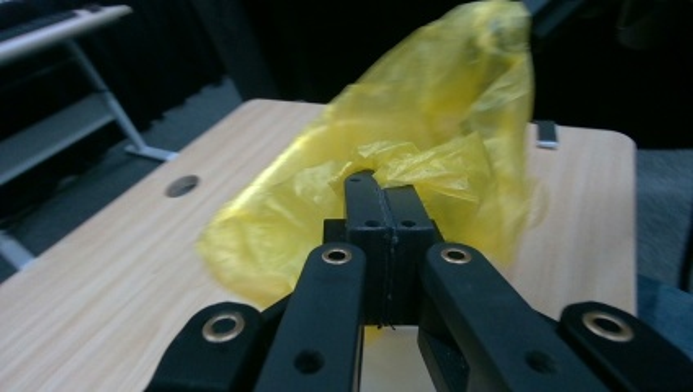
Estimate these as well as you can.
Not the pixel distance, the real one: how far is the spot at pixel <569, 221> from the spot at pixel <296, 22>?
Answer: Around 50 inches.
Not the pixel distance, the real one: how far is the spot at pixel <54, 53> from the spot at pixel <461, 250>?
Answer: Around 91 inches.
Not the pixel distance, the real one: how far is the spot at pixel <502, 98> from the spot at pixel <626, 329>?
Answer: Around 3 inches.
So how far away from us is the spot at pixel <461, 250> in this picture?
Answer: Around 3 inches.
